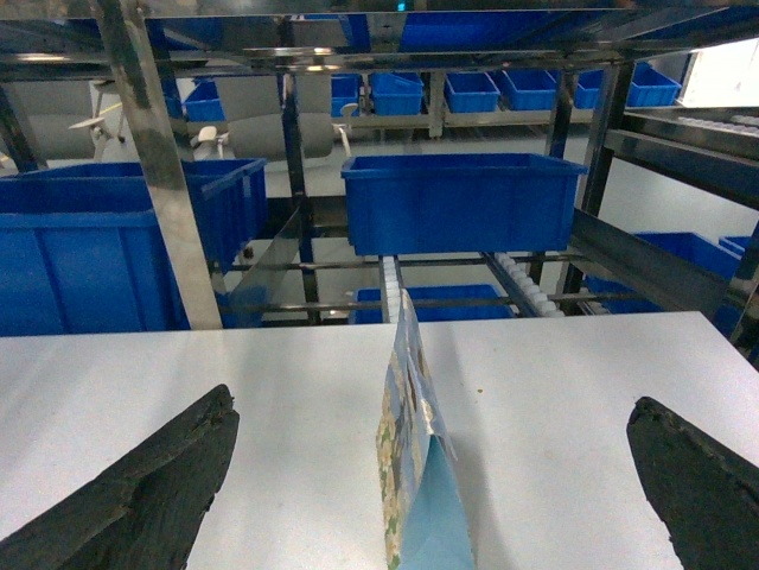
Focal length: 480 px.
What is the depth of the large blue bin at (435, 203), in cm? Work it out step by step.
True size ≈ 44.4 cm
Endpoints: (347, 206), (572, 199)
Size in the image = √((572 - 347)² + (206 - 199)²) = 225 px
Depth = focal length · true size / size in the image = 480 · 44.4 / 225 = 94.7 cm
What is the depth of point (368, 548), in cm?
33.3
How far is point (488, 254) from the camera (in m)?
1.006
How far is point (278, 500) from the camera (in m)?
0.366
